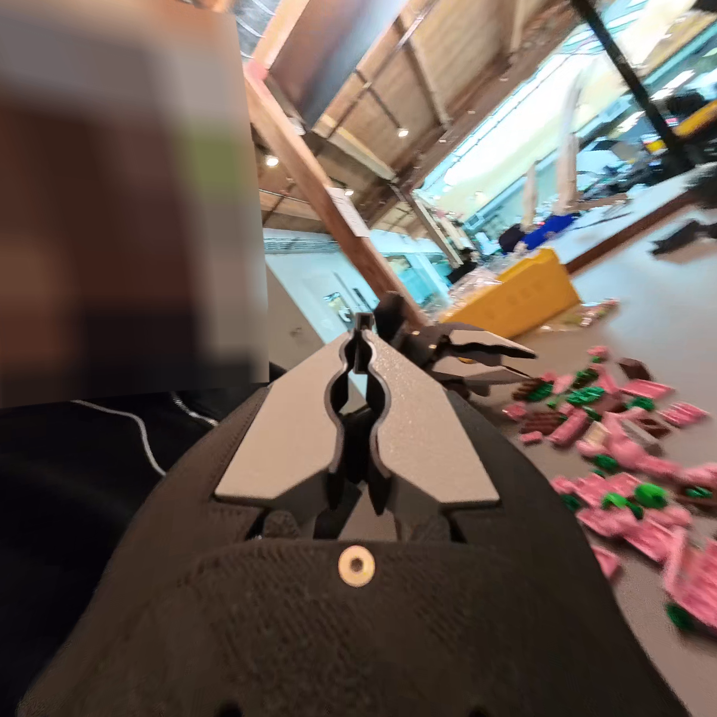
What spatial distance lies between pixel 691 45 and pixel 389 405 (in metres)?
7.163

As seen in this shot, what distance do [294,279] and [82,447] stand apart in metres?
4.827

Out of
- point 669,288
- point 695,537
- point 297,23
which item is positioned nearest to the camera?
point 695,537

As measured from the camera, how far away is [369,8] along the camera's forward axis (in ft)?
6.250

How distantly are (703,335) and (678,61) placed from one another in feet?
22.166

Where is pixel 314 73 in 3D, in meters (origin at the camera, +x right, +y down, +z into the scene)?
(-0.311, -2.005, 2.115)

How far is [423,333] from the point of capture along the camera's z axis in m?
0.411

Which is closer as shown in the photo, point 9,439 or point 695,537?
point 695,537

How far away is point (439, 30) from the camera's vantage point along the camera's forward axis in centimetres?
365.7

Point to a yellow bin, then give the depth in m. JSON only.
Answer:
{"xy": [520, 298], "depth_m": 0.550}

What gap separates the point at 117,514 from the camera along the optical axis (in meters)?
0.244

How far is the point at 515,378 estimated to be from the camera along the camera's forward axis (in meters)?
0.314

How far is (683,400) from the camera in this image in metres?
0.206

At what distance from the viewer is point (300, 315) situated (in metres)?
4.562

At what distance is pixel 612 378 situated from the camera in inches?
10.89

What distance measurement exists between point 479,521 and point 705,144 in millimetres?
4710

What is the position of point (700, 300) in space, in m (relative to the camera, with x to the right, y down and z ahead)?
(0.338, -0.058, 0.297)

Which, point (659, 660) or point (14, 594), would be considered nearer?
point (659, 660)
